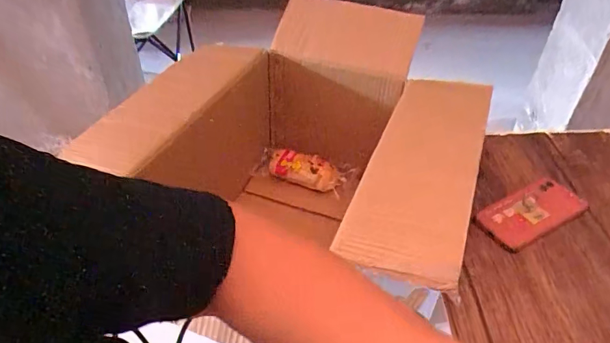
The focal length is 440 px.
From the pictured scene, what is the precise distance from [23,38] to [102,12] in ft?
0.67

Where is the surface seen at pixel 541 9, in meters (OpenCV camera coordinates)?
(1.299, -0.891, 2.401)

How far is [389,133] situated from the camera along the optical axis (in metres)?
0.66

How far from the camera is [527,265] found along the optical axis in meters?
0.57

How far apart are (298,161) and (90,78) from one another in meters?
0.66

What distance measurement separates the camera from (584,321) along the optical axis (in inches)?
19.93

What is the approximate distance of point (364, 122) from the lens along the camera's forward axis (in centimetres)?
84.6

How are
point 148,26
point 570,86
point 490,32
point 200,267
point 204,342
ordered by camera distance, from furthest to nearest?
point 490,32
point 148,26
point 570,86
point 204,342
point 200,267

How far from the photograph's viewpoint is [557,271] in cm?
56.3

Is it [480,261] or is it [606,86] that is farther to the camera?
[606,86]

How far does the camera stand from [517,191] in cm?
65.0

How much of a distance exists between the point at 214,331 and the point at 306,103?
19.24 inches

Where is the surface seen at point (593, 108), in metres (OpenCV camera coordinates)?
(0.768, -0.167, 1.164)

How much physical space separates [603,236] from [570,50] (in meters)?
0.85

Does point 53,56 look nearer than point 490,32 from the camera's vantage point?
Yes

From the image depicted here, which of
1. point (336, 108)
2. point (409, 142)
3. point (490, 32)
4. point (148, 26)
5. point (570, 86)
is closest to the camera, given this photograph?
point (409, 142)

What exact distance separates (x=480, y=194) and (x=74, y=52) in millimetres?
1037

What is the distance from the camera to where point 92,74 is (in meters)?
1.14

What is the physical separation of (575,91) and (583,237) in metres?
0.79

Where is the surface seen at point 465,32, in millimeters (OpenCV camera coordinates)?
(782, -678, 2125)

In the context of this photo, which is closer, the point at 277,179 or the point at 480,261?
the point at 480,261

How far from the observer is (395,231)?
1.579ft

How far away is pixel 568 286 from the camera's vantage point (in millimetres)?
544
